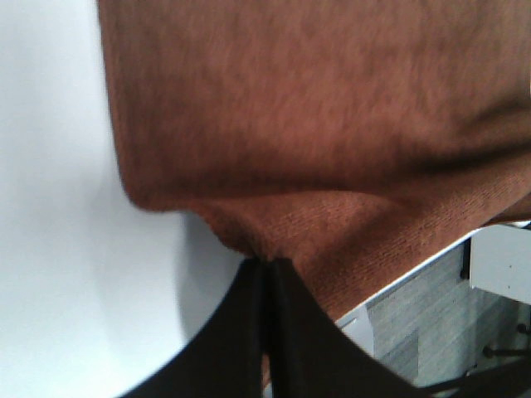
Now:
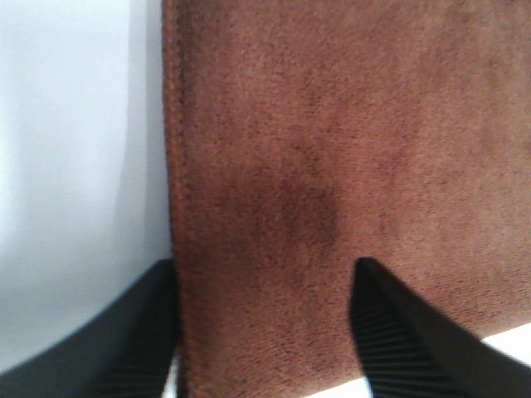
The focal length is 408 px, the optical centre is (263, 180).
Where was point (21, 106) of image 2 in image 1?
out of view
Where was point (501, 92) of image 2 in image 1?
out of view
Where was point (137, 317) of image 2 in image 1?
on the gripper
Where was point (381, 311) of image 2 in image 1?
on the gripper
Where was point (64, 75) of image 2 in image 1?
out of view
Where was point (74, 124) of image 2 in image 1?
out of view
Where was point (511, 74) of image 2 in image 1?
out of view
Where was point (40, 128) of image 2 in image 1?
out of view
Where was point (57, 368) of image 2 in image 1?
on the gripper
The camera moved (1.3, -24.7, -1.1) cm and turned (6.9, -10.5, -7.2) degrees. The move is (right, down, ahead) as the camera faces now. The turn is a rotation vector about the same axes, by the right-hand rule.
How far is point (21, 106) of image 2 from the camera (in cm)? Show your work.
Match in image 1: out of view, so can't triangulate
Estimated depth ≈ 10.2 cm
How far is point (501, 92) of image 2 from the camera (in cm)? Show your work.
Match in image 1: out of view, so can't triangulate
Estimated depth ≈ 18.1 cm
